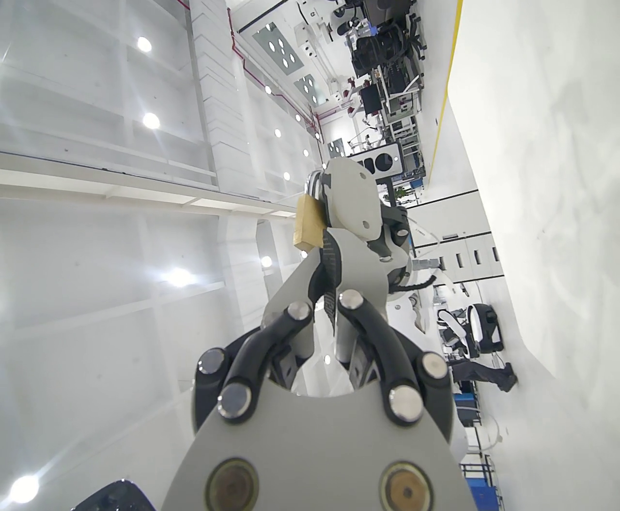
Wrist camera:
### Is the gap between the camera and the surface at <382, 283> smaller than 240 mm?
Yes.

